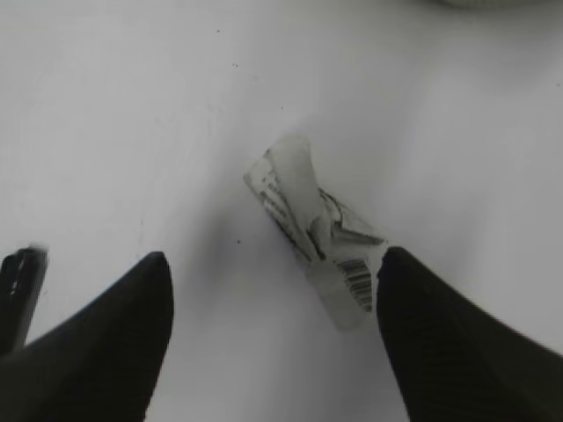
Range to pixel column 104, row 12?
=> 16.3cm
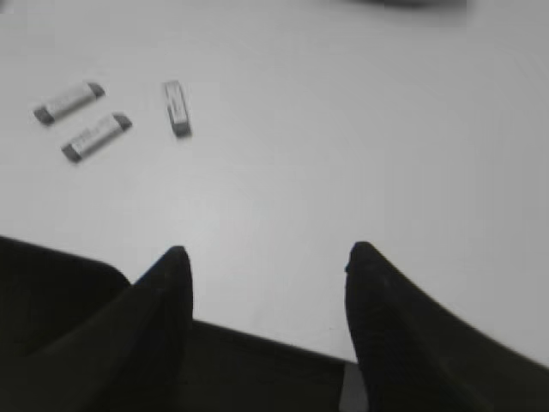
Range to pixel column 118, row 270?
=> 32.1cm
